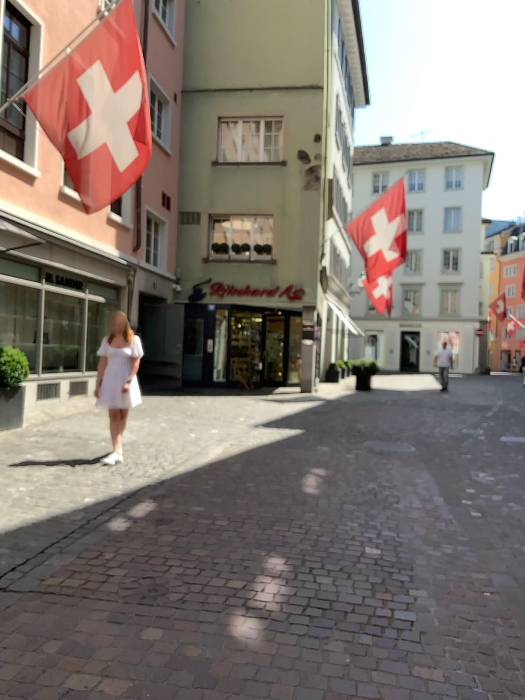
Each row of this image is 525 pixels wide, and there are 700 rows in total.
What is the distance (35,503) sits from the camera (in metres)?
4.66

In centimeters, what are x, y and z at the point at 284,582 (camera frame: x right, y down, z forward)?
(12, 134, 334)

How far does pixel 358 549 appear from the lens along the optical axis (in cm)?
394

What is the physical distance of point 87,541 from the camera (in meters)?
3.91

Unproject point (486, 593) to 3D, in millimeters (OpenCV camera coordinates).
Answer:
(1282, 1410, 3367)

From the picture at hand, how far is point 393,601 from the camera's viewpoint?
3.15 m

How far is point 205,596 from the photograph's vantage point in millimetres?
3113

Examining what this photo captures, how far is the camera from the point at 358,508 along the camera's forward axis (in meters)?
4.88

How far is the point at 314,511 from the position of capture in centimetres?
476

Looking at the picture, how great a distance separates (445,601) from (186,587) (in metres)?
1.42

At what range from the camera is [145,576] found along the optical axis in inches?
132

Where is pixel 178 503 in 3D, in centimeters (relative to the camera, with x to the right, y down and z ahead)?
(-71, 128, 484)

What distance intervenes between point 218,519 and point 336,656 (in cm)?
203

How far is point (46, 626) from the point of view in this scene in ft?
9.02
